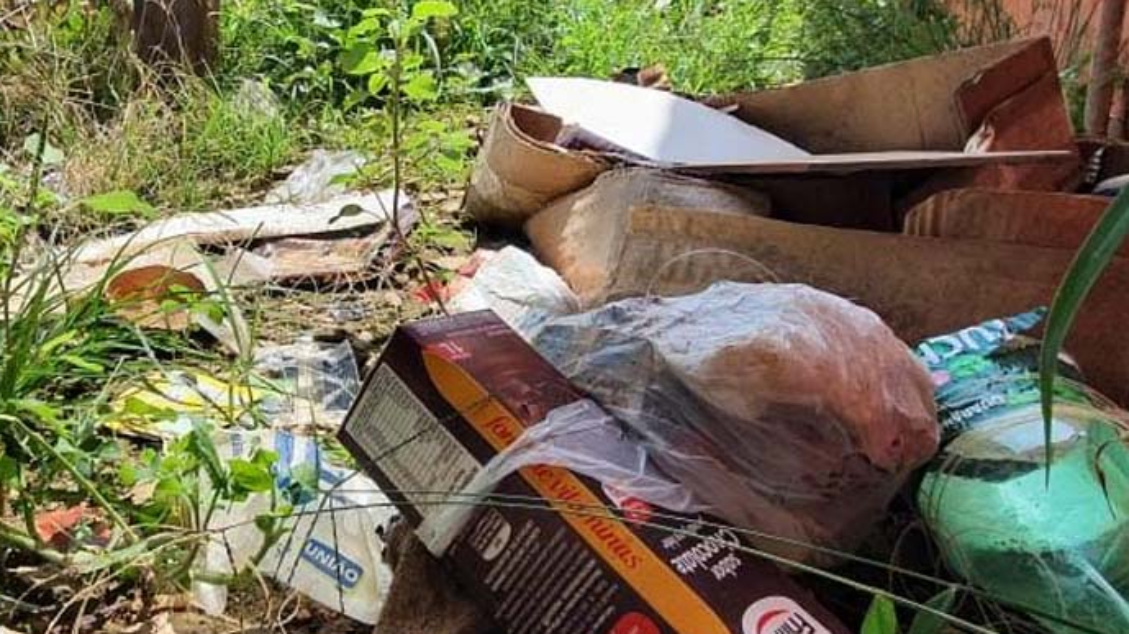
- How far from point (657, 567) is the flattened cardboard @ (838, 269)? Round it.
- 0.36m
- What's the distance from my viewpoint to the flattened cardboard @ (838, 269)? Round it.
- 0.81m
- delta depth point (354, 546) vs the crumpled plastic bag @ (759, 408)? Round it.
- 0.10m
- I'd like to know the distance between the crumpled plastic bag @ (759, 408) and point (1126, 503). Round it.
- 0.20m
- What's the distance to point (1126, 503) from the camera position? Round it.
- 0.59m
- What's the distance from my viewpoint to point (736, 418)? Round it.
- 0.56m
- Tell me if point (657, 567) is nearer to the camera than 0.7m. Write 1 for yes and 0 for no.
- 1
